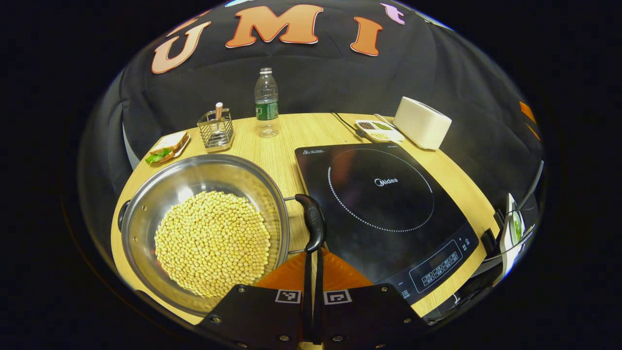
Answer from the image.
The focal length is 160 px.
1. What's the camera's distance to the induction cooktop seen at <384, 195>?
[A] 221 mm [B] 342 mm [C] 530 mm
[A] 221 mm
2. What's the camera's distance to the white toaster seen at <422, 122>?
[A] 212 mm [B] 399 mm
[B] 399 mm
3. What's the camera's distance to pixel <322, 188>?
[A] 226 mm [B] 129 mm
[A] 226 mm
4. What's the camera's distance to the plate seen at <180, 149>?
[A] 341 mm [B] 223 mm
[A] 341 mm
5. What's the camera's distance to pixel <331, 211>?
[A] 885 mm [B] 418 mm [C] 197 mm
[C] 197 mm
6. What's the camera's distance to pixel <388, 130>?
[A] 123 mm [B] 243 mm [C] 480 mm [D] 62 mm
[C] 480 mm
